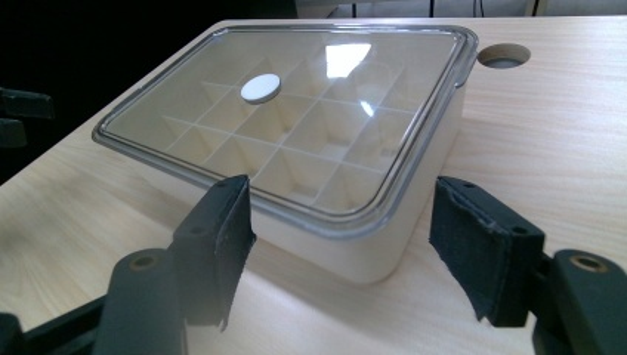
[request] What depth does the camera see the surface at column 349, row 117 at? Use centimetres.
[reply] 28.8 cm
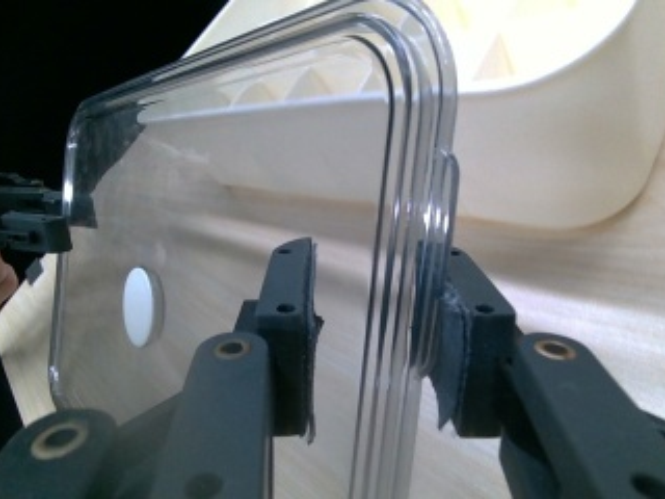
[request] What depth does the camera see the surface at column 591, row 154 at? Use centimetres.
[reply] 13.3 cm
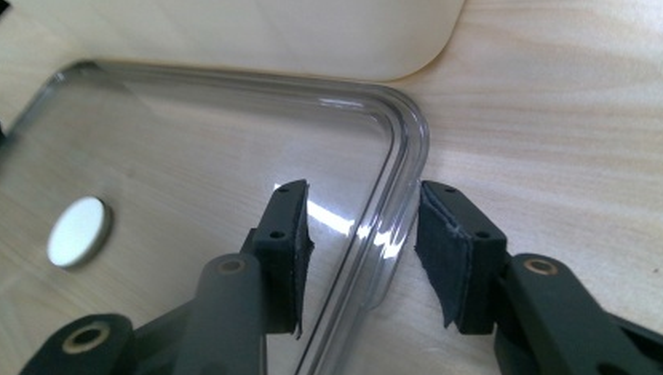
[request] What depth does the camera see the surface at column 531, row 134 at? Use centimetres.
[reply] 11.2 cm
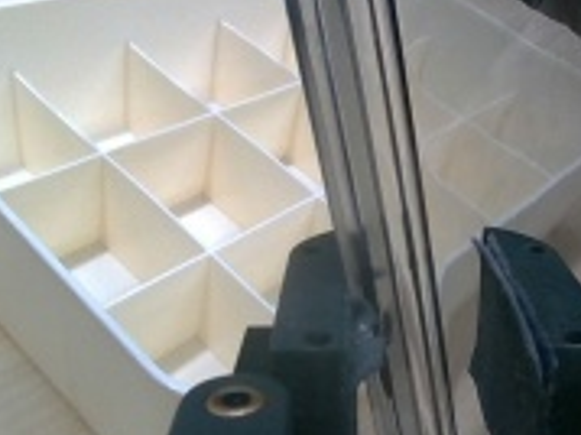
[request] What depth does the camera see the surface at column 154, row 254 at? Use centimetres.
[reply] 28.0 cm
